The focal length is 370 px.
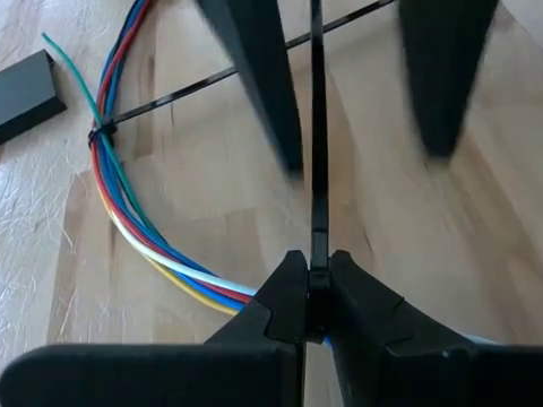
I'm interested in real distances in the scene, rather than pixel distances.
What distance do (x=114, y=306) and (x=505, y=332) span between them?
138mm

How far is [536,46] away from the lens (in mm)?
160

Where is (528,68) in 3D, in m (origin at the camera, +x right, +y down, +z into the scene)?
(0.111, -0.058, 0.155)

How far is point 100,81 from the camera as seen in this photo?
213 mm

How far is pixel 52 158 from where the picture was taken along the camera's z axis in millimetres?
191

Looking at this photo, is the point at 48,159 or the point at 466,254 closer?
the point at 466,254

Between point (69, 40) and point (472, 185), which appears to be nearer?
point (472, 185)

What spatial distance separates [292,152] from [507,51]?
13.2 centimetres

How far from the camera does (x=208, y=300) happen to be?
133 millimetres

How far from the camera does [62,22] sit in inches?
10.06

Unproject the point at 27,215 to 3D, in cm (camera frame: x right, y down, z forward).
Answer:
(-11.6, 0.6, 17.5)

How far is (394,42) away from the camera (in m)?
0.180

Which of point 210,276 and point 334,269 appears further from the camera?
point 210,276

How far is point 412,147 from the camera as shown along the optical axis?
0.488 feet

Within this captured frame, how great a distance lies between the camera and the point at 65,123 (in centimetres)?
20.2

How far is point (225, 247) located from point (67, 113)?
0.432 ft

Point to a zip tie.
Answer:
(319, 136)

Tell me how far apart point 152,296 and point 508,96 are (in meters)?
0.167

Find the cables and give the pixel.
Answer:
(140, 244)
